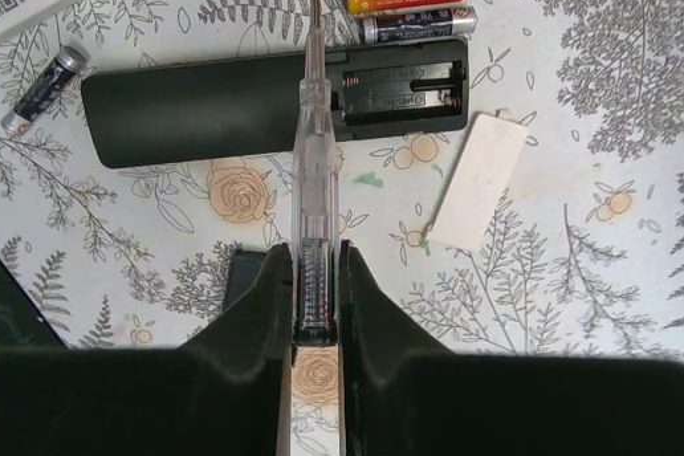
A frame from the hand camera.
If the frame stays fixed, which way must the picture move to put the black remote in the centre, right or left?
=> right
Is the black remote closest to the left or right edge of the photo?
=> left
Suppose the picture is drawn on a screen starting at its top row. Which shows up first, the black remote or the dark battery near (420, 25)?
=> the dark battery
To crop the dark battery near (420, 25) out of the photo while keeping the black remote, which edge should you trim from: bottom or top?
=> top
